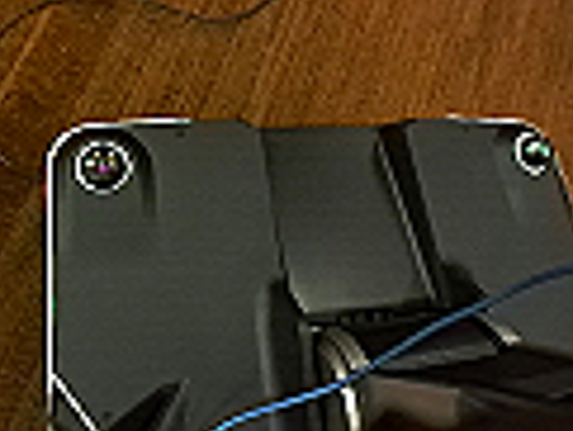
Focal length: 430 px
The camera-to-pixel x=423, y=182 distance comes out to twenty-one inches.
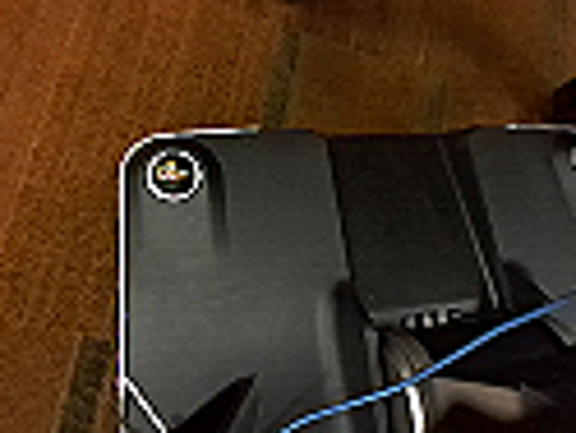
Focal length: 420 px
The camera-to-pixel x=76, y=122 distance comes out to twenty-nine inches.
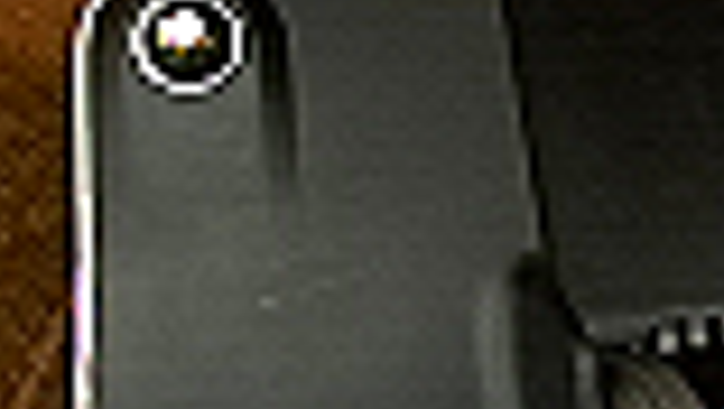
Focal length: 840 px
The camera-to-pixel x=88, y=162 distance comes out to seventeen inches.
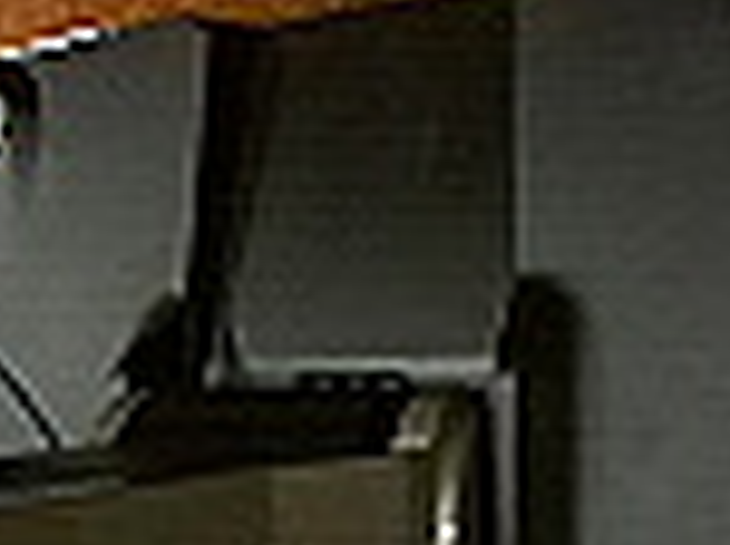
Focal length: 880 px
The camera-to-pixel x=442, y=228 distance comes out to nineteen inches.
